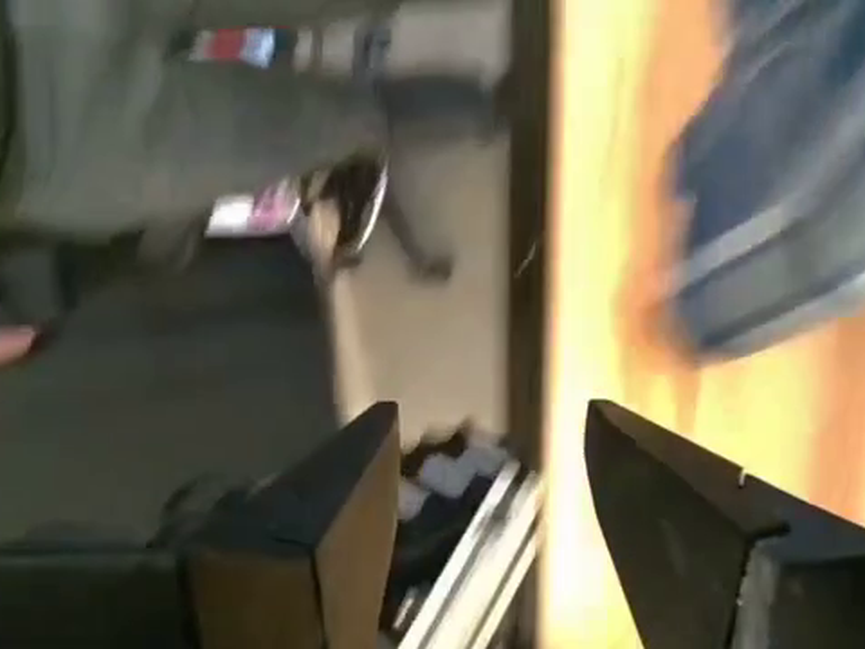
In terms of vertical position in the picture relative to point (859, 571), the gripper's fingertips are further up.
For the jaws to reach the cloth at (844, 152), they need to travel 7.9 centimetres right, 4.7 centimetres up and 3.9 centimetres forward.
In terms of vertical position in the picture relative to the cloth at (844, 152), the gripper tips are further down.
